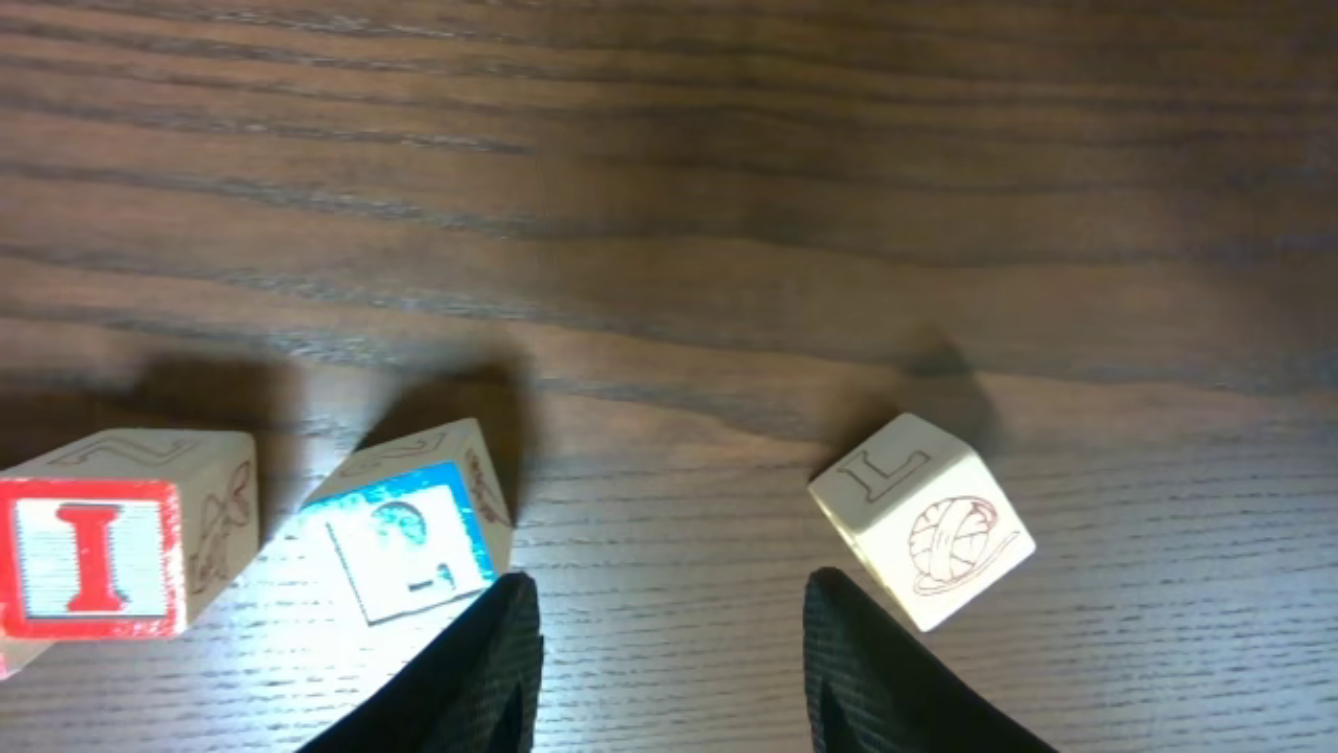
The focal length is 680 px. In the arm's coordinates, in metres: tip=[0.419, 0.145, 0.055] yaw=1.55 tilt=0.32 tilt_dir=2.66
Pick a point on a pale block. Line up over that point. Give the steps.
Pale block: pixel (908, 494)
Going straight down, the gripper lands at: (623, 482)
Error right in the picture ≈ 0.056 m
Error up in the picture ≈ 0.004 m
Picture right, in the arm's axes = (cos(yaw), sin(yaw)) = (cos(1.55), sin(1.55)) = (0.021, 1.000)
Picture up, in the arm's axes = (-sin(yaw), cos(yaw)) = (-1.000, 0.021)
Move = error right · picture right + error up · picture up = 0.056 · (0.021, 1.000) + 0.004 · (-1.000, 0.021) = (-0.003, 0.056) m
New position = tip + move = (0.419, 0.145) + (-0.003, 0.056) = (0.416, 0.201) m
Length of the move = √((-0.003)² + 0.056²) = 0.056 m
Already lined up (within 0.02 m)? 0.056 ≥ 0.02, so no
